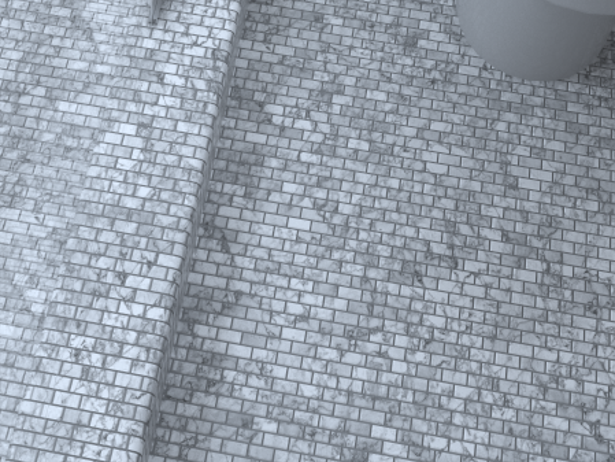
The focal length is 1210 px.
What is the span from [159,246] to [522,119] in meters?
0.58

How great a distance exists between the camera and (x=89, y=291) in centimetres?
145

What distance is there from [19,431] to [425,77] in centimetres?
77

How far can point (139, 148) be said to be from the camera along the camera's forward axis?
1543mm

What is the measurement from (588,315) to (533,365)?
0.10 m

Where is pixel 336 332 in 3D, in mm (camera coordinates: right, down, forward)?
(35, 127, 1565)

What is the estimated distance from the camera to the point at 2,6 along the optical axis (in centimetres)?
182

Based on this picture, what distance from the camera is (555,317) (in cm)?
160

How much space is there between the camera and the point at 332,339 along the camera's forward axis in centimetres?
156

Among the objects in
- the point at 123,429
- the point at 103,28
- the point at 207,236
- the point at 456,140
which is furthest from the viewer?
the point at 103,28

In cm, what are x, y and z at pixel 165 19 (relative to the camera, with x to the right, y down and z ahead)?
(-20, -29, 164)

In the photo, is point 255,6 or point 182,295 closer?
point 182,295

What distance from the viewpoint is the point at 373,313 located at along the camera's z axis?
5.19 ft

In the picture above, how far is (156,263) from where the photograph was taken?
147cm

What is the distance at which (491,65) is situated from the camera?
1.78m

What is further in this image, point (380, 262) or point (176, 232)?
point (380, 262)

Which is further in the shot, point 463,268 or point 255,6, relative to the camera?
point 255,6

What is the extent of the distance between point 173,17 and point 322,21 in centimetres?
26

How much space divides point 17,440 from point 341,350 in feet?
1.69

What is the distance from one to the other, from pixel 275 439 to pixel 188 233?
0.27 metres

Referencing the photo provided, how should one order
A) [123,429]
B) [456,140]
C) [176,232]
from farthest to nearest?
[456,140] → [176,232] → [123,429]

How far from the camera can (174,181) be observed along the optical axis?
5.01 ft

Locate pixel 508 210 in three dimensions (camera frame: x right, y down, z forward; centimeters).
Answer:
(27, -3, 167)
